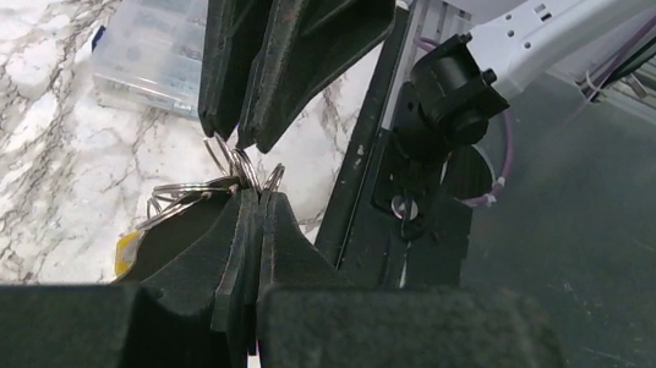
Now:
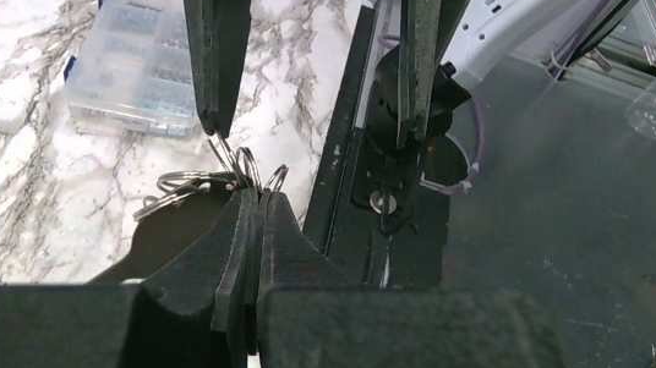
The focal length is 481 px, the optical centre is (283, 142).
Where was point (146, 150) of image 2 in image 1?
[167, 130]
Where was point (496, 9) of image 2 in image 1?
[545, 17]
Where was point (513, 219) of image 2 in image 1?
[535, 239]
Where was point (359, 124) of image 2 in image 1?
[385, 125]
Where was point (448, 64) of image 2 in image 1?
[489, 71]
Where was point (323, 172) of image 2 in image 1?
[345, 171]
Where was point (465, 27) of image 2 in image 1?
[511, 34]
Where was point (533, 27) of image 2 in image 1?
[583, 41]
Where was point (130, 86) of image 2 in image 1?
[157, 62]
